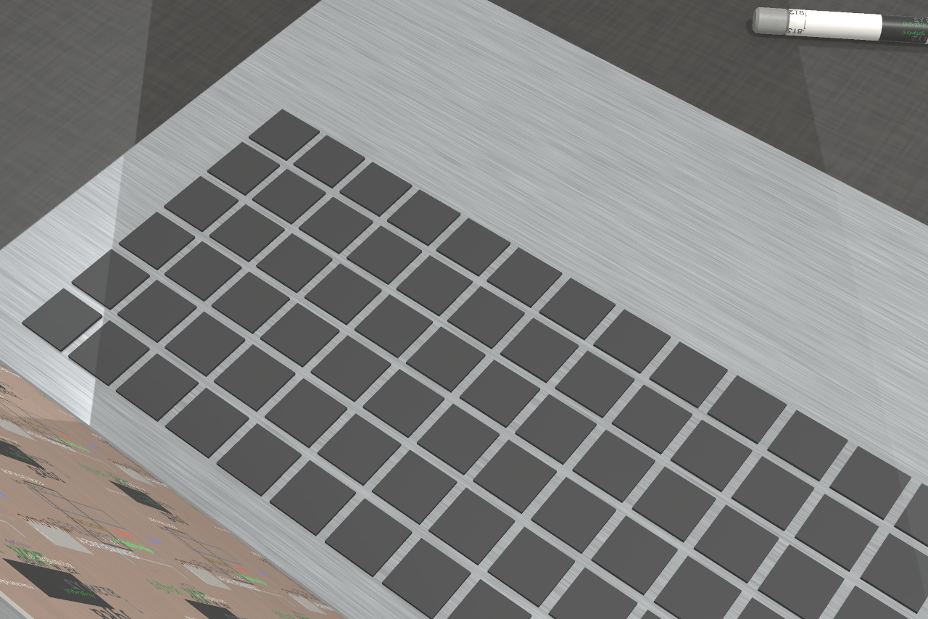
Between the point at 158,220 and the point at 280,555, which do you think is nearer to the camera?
the point at 280,555

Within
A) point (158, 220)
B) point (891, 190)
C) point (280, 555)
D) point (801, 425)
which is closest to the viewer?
point (280, 555)

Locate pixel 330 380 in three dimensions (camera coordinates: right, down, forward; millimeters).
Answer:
(-37, 20, 392)

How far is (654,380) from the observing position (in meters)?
0.394

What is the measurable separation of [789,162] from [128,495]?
24.4 cm

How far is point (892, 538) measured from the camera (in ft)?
1.196

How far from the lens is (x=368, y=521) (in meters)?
0.364

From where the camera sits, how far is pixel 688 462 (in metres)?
0.377

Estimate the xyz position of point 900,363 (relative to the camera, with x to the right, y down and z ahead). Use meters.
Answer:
(0.124, 0.015, 0.400)

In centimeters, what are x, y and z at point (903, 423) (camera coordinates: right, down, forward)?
(12.1, 3.2, 38.8)

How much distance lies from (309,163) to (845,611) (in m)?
0.209

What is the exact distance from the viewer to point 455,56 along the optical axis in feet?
1.560

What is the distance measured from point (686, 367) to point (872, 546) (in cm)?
7.0

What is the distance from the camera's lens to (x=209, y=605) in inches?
9.61

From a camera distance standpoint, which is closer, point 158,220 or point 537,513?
point 537,513

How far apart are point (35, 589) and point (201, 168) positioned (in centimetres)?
27.5

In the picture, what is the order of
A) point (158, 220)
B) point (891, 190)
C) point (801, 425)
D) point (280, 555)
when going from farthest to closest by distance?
point (891, 190) → point (158, 220) → point (801, 425) → point (280, 555)

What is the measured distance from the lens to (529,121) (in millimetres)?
457

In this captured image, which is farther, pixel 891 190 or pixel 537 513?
pixel 891 190

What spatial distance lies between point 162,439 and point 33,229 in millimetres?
89

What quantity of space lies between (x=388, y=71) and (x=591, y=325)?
12.3 cm

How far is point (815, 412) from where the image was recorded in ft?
1.278

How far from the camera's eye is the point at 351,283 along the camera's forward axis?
41.3 centimetres
